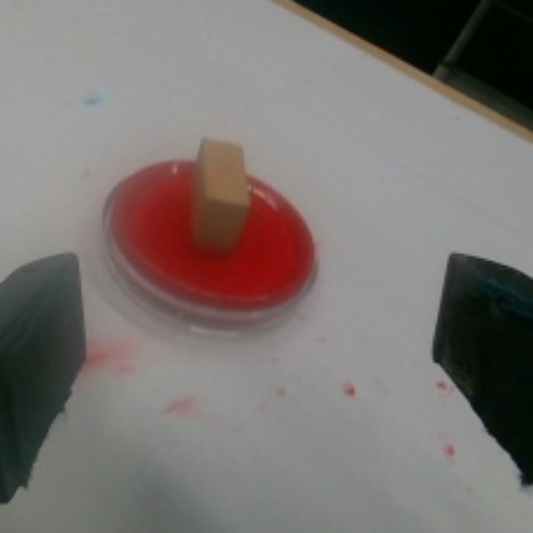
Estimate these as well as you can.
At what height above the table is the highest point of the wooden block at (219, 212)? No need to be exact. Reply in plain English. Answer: Measured up from the table, the highest point of the wooden block at (219, 212) is at 4 centimetres.
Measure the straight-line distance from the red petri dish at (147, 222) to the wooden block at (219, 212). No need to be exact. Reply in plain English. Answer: The red petri dish at (147, 222) and the wooden block at (219, 212) sit about 3 centimetres from each other.
